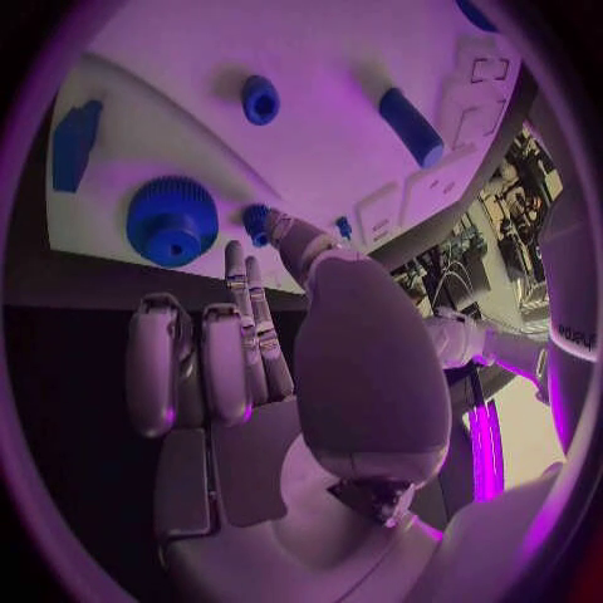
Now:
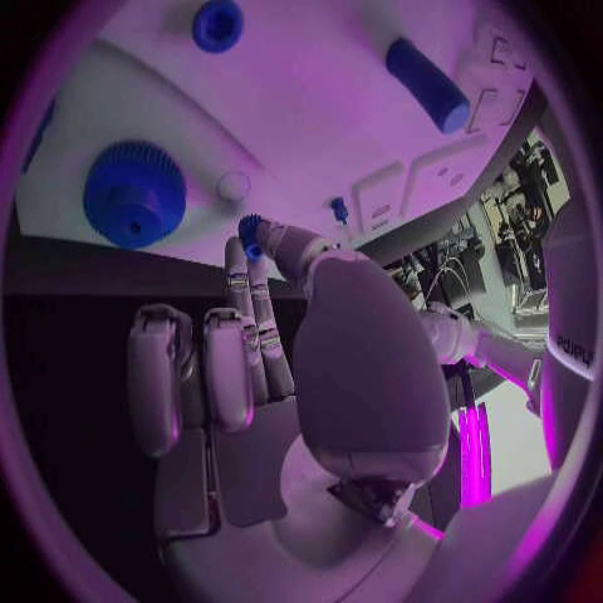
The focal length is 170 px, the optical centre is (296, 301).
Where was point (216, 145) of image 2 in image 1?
[245, 180]
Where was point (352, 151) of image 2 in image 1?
[353, 178]
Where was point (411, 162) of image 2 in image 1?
[404, 180]
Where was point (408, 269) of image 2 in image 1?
[413, 274]
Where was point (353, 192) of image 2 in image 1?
[355, 211]
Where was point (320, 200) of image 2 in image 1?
[328, 219]
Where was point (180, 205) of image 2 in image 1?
[213, 229]
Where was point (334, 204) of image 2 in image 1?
[339, 222]
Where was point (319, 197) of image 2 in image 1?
[327, 217]
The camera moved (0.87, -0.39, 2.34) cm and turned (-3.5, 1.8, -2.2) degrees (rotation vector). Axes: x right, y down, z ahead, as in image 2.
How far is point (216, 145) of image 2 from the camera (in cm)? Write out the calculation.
In image 1: (245, 180)
Lens distortion: too large to triangulate
Depth ≈ 7.1 cm
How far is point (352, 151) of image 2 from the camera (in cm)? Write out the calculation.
In image 1: (353, 178)
Lens distortion: too large to triangulate
Depth ≈ 10.2 cm
